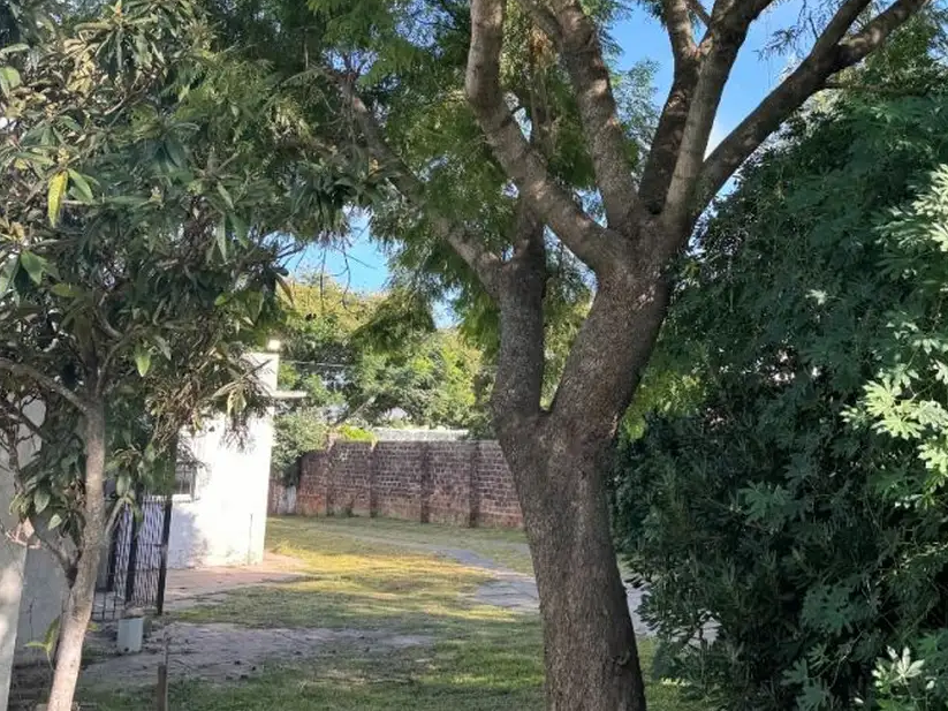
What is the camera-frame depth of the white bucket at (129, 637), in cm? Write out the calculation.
Opposite edges: (130, 617), (130, 653)
Actual size parallel to the image plane ≈ 33.6 cm
Size in the image = 653 - 617 = 36 px
Focal length ≈ 1090 px
Distance = focal length · actual size / size in the image = 1090 · 33.6 / 36 = 1017.3 cm
